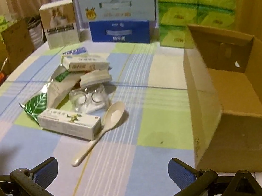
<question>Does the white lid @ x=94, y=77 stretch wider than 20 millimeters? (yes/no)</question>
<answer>yes</answer>
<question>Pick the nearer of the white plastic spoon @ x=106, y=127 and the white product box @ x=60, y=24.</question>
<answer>the white plastic spoon</answer>
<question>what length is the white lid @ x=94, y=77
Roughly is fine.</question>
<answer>74 millimeters</answer>
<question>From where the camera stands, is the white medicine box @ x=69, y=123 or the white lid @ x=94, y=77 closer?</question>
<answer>the white medicine box</answer>
